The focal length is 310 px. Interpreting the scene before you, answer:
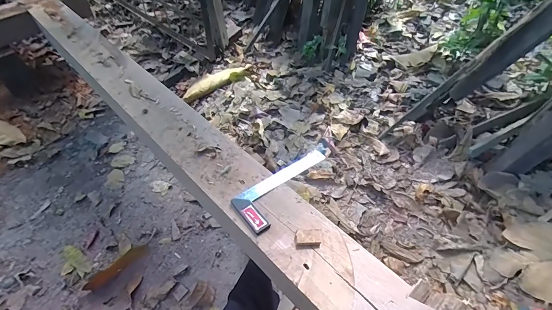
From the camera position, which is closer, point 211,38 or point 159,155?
point 159,155

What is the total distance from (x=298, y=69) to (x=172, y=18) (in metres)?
0.935

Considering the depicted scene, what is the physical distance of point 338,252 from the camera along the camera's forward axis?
692 millimetres

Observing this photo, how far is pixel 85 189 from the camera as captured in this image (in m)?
1.322

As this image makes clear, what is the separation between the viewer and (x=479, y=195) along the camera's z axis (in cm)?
117.0

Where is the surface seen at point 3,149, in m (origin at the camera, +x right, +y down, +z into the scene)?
(-1.293, -0.026, 1.457)

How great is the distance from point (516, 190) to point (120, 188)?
1.562 m

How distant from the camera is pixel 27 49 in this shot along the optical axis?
1835 millimetres

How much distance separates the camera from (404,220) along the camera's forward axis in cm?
114.9

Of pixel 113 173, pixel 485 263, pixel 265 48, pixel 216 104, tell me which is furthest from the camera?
pixel 265 48

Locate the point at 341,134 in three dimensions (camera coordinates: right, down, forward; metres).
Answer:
(0.298, -0.095, 1.399)

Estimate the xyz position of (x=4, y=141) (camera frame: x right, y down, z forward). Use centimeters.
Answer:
(-130.6, -6.5, 147.7)

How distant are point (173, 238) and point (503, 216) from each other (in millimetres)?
1202

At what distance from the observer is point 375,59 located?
1.737 metres

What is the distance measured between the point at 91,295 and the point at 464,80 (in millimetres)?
1608

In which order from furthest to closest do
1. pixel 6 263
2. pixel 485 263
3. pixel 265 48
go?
pixel 265 48
pixel 6 263
pixel 485 263

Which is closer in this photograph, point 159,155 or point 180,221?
point 180,221

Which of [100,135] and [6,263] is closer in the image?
[6,263]

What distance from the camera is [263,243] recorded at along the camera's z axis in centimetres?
71.0

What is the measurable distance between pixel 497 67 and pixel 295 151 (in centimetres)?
86.6

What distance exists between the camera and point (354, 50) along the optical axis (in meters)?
1.757

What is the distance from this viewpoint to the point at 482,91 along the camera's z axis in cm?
150.7

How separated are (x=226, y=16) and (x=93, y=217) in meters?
1.499
